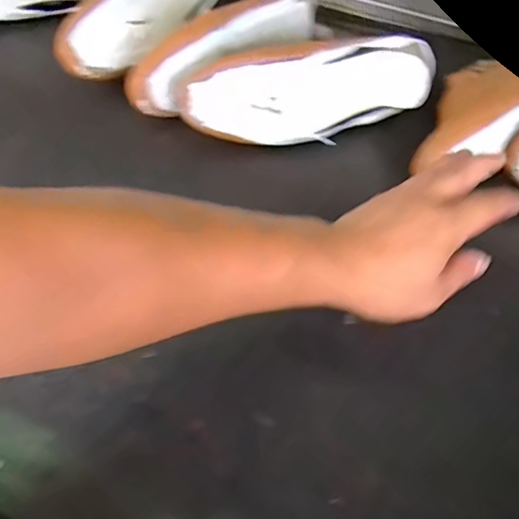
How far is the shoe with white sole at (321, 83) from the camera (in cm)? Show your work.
Opposite edges: (177, 96), (433, 80)
Physical size ≈ 26.3 cm
Apparent size = sqrt((433 - 177)^2 + (96 - 80)^2) = 256 px
Focal length ≈ 470 px
Depth = focal length * physical size / apparent size = 470 * 26.3 / 256 = 48.3 cm
